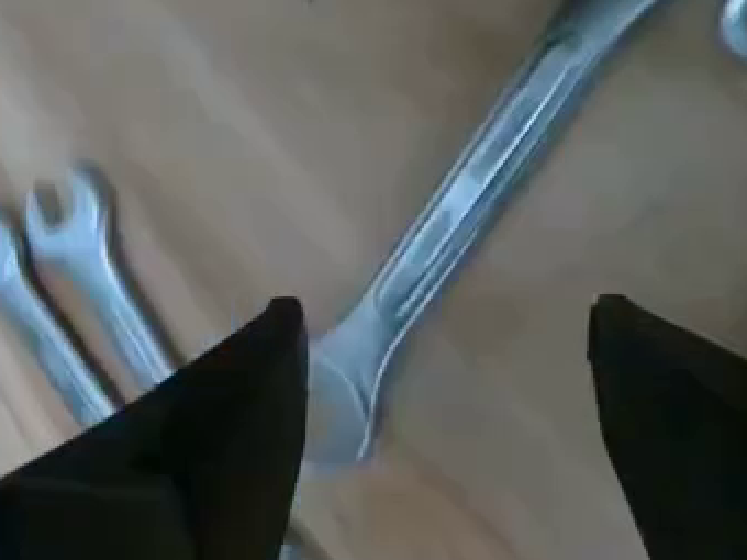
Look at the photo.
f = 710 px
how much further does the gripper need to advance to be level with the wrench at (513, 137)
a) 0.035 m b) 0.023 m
b) 0.023 m
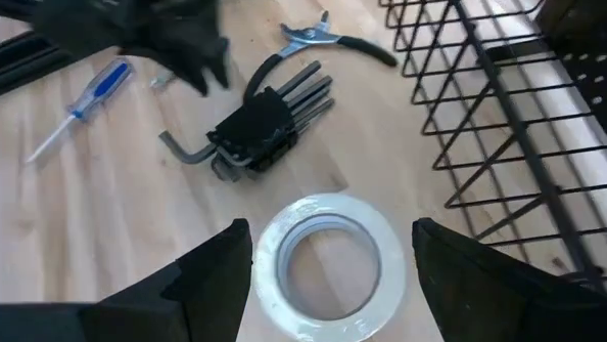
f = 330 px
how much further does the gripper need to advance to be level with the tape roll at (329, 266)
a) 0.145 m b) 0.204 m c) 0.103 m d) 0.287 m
a) 0.145 m
